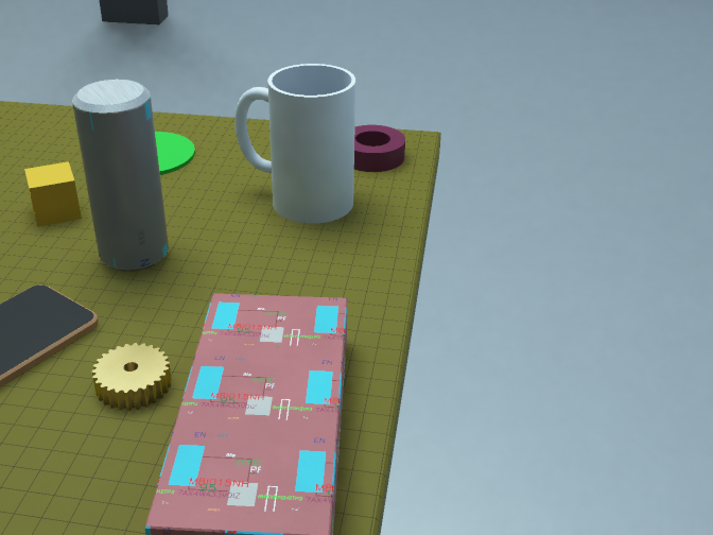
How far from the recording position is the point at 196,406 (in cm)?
48.2

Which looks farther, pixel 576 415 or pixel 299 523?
pixel 576 415

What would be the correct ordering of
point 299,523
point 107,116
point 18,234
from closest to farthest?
1. point 299,523
2. point 107,116
3. point 18,234

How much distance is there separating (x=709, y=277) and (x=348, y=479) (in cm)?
172.4

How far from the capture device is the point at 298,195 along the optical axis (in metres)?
0.703

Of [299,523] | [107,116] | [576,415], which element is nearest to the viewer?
[299,523]

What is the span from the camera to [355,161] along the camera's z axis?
2.594ft

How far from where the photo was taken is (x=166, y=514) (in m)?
0.419

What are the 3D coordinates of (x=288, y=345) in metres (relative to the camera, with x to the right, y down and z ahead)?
(-0.041, 0.047, 0.527)

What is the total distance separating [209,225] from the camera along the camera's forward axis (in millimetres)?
711

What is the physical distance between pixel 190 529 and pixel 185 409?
0.083 meters

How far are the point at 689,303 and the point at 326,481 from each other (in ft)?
5.455

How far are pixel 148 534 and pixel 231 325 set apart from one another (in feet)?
0.520

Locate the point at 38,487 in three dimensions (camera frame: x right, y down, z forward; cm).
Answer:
(-17.5, 12.1, 47.7)

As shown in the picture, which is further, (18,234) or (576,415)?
(576,415)

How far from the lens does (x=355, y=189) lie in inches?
30.10

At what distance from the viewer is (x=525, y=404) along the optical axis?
1.653 m

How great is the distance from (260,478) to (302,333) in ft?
0.388

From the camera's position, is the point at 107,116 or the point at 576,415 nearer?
the point at 107,116

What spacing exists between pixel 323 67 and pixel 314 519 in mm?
404

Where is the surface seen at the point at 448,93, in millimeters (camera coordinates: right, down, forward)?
(297, -563, 2874)

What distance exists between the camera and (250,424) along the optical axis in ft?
1.546

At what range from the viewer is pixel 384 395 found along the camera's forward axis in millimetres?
546
